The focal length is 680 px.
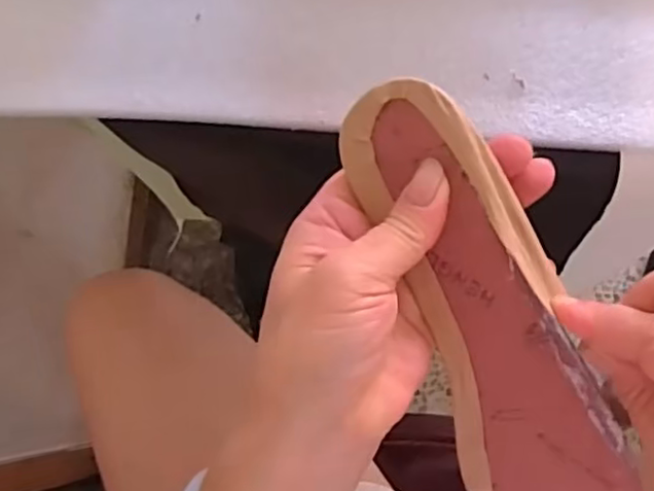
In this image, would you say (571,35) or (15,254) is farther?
(15,254)

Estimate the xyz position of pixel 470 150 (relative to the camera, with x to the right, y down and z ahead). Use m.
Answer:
(0.053, -0.034, 0.247)

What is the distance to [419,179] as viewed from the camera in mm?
253

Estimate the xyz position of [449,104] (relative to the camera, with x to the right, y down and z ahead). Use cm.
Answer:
(4.5, -5.1, 24.7)

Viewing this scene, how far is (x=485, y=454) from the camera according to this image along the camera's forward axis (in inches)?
10.86

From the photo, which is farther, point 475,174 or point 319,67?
point 319,67

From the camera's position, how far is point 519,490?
0.897 feet

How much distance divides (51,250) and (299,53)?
612mm

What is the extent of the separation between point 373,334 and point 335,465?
55 mm

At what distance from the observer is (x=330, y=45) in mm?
300

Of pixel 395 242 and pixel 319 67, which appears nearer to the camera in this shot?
pixel 395 242

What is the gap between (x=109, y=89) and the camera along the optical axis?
0.305m

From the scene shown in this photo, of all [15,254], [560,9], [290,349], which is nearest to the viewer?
[290,349]

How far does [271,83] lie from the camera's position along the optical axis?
298 millimetres

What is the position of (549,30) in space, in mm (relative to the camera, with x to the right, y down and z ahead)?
(95, -90, 286)

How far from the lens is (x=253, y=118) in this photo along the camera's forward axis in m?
0.297

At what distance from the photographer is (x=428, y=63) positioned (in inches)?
11.54

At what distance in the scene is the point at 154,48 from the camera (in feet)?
1.005

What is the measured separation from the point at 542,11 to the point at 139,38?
0.172 meters

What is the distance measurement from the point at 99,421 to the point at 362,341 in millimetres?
344

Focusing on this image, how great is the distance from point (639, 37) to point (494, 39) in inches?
2.36

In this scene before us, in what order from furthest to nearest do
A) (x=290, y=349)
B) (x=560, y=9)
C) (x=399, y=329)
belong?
(x=560, y=9)
(x=399, y=329)
(x=290, y=349)

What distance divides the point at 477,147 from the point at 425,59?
0.216 ft
